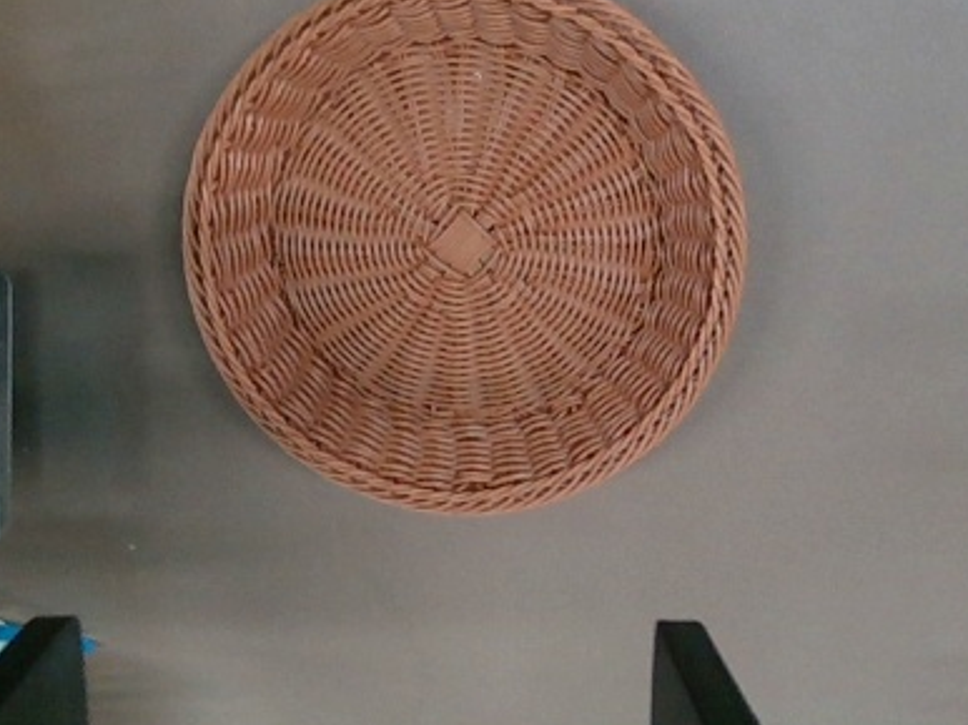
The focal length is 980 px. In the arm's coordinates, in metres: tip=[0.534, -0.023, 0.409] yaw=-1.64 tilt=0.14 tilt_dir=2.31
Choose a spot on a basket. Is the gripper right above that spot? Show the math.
Basket: at (465, 237)
Spot straight below the gripper: (488, 232)
Offset right in the image ≈ -0.014 m
Offset up in the image ≈ -0.003 m
Image right, in the arm's axes = (cos(yaw), sin(yaw)) = (cos(-1.64), sin(-1.64)) = (-0.069, -0.998)
Image up, in the arm's axes = (-sin(yaw), cos(yaw)) = (0.998, -0.069)
Move = offset right × image right + offset up × image up = -0.014 × (-0.069, -0.998) + (-0.003) × (0.998, -0.069) = (-0.002, 0.014) m
New position = tip + move = (0.534, -0.023) + (-0.002, 0.014) = (0.532, -0.009) m
Length of the move = √((-0.002)² + 0.014²) = 0.014 m
Lined up (within 0.02 m)? 0.014 < 0.02, so yes
